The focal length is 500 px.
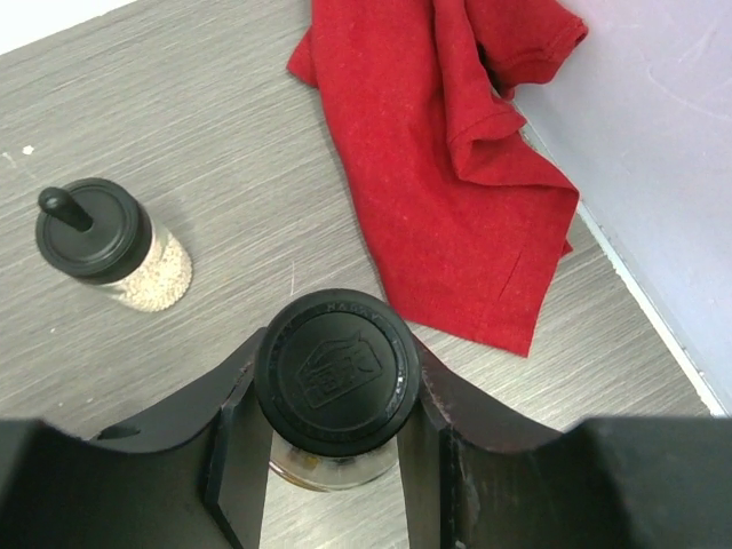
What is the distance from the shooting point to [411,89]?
393 mm

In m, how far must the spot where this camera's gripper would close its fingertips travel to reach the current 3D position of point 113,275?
0.202

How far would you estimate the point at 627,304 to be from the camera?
402mm

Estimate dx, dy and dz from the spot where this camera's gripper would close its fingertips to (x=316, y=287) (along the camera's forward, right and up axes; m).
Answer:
(0.245, -0.030, 0.009)

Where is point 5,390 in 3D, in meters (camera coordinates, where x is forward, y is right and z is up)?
(0.359, -0.274, -0.088)

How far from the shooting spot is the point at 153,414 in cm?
8.2

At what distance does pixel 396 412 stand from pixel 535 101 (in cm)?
43.5

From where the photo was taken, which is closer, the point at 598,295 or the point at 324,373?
the point at 324,373

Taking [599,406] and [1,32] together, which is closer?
[599,406]

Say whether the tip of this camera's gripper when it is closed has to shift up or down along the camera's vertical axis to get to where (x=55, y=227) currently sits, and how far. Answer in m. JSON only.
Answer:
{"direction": "up", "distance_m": 0.048}

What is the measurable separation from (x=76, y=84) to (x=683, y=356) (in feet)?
1.835

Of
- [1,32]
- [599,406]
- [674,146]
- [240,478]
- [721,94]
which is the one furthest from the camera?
[1,32]

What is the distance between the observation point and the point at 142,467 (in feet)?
0.157

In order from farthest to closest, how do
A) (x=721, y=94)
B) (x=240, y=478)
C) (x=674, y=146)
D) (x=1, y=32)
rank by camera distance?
1. (x=1, y=32)
2. (x=674, y=146)
3. (x=721, y=94)
4. (x=240, y=478)

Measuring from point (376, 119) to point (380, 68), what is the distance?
0.045 metres

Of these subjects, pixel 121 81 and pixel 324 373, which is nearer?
pixel 324 373

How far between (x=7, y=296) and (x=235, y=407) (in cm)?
39.1

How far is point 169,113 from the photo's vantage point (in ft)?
1.402

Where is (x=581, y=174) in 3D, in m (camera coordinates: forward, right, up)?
(0.449, 0.191, 0.089)

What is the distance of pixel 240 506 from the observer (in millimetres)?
93

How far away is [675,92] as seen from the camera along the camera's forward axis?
334 mm

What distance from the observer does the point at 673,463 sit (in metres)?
0.033

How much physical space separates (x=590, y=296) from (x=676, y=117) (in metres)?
0.141

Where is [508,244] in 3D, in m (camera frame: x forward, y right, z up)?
(0.381, 0.108, 0.023)

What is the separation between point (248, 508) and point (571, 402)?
13.21 inches

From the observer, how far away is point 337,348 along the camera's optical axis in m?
0.097

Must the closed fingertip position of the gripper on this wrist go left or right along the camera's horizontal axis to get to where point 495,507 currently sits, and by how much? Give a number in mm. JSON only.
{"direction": "right", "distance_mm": 24}
